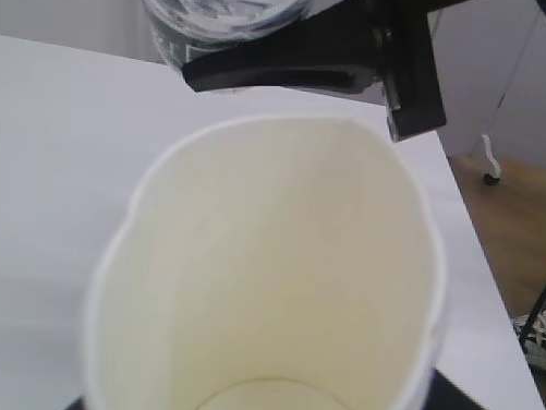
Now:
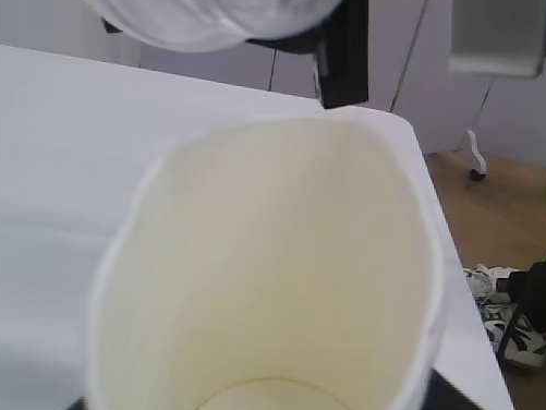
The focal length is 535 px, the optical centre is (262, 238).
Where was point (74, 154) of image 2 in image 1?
[109, 147]
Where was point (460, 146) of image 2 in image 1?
[474, 151]
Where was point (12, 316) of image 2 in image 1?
[57, 298]
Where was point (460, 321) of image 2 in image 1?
[484, 314]
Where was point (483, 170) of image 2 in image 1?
[497, 174]
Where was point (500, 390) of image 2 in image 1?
[525, 381]
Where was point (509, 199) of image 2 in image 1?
[523, 203]
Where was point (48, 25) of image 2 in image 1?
[71, 23]
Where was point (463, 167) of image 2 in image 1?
[477, 171]
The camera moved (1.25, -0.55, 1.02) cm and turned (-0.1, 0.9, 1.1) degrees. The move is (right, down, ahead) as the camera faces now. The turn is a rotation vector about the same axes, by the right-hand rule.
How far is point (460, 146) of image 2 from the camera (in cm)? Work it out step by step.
Match in image 1: (474, 151)
Lens distortion: small
With the camera's turn undone = (474, 151) rotated by (0.1, -0.9, -1.1) degrees = (463, 147)
Shift in x = 463 − 460 = 3 px, too small to triangulate
Estimated depth ≈ 222.8 cm
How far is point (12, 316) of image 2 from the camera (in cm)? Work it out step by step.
Match in image 1: (57, 298)
Lens distortion: small
With the camera's turn undone = (57, 298) rotated by (0.1, -0.9, -1.1) degrees = (49, 301)
Shift in x = 49 − 12 = 37 px
Pixels from centre = 49 − 262 = -213 px
Depth = (focal length × move right − pixels from centre × move ahead) / shift = (535 × 1.25 − (-213) × 1.02) / 37 = (668.75 − (-217.26)) / 37 = 886.01 / 37 = 23.9 cm
